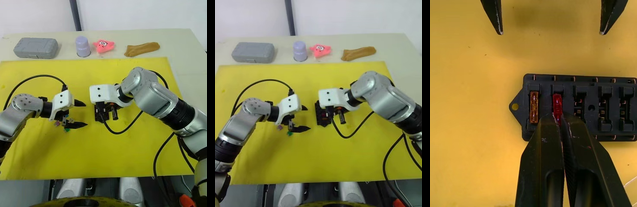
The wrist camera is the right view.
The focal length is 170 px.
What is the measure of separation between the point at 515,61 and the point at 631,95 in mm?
85

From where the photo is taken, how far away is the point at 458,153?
126 millimetres

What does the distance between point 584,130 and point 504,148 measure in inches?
2.84

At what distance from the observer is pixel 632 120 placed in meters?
0.107

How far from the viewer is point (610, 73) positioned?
13.4cm

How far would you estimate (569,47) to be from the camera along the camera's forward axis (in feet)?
0.435

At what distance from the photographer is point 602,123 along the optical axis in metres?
0.104

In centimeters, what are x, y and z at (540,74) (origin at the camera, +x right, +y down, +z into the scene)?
(0.5, -2.1, 12.2)

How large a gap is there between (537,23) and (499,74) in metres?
0.049

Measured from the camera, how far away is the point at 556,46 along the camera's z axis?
0.132 metres

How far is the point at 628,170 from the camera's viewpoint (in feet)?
0.424

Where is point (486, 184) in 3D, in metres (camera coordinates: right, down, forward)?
(-0.035, 0.059, 0.127)

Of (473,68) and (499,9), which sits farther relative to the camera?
(473,68)

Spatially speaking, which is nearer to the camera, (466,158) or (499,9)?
(499,9)

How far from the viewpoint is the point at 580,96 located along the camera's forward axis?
108 mm

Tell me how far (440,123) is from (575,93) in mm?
98

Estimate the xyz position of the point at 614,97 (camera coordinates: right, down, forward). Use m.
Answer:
(0.053, -0.004, 0.108)

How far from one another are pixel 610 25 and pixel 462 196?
158mm

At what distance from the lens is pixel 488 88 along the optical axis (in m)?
0.129

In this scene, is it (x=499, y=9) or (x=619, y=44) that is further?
(x=619, y=44)

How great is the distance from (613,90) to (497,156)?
0.306 ft
